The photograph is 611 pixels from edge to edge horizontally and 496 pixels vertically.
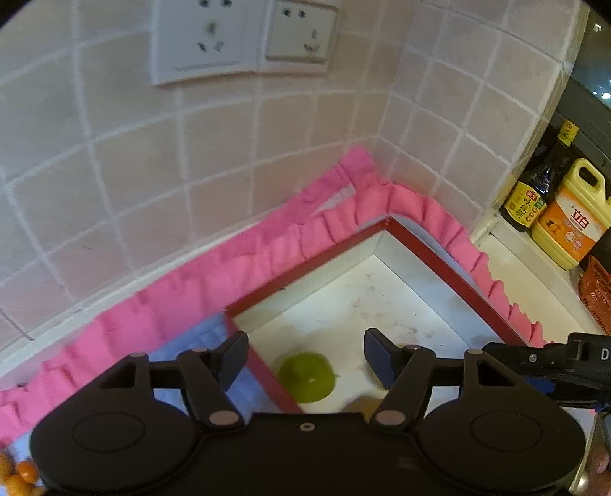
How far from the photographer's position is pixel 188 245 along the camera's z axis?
0.29m

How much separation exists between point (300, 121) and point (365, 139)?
14.0 cm

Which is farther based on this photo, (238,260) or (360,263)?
(360,263)

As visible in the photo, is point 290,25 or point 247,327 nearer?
point 290,25

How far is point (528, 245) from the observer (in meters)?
0.46

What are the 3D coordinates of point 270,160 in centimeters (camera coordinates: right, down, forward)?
(-3.9, -11.2, 29.0)

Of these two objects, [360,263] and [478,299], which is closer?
[478,299]

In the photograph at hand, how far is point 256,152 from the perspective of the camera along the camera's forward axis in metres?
0.27

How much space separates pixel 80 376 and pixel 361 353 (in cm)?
28.9

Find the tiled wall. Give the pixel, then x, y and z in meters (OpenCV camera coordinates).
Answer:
[115,172], at (-0.149, -0.072, 0.175)

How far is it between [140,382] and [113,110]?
0.18m

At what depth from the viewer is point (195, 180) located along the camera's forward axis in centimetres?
24.0

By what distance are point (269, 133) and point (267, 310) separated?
17.4cm

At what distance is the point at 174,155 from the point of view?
20.6 centimetres

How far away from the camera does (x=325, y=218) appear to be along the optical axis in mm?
363

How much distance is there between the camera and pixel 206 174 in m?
0.24

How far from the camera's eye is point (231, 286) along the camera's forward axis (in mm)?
290

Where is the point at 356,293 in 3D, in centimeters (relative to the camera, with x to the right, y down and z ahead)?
(5.7, 3.4, 32.4)
